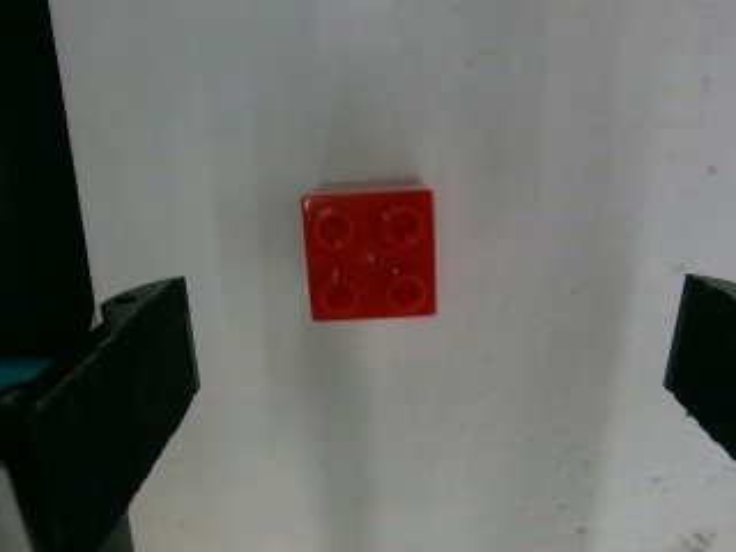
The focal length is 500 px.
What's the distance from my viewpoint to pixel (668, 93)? The camera is 15.0 cm from pixel (668, 93).
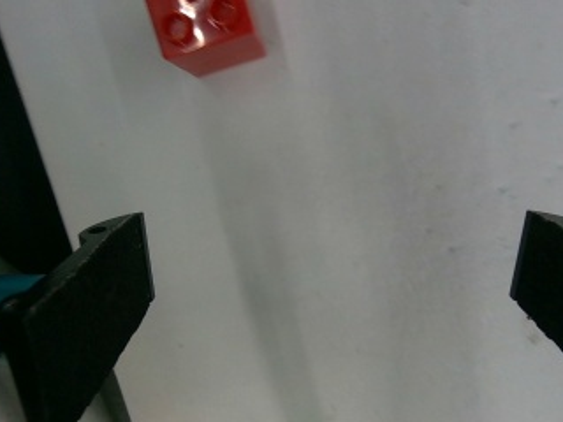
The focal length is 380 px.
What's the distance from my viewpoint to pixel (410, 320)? The camera is 17.9 cm from pixel (410, 320).
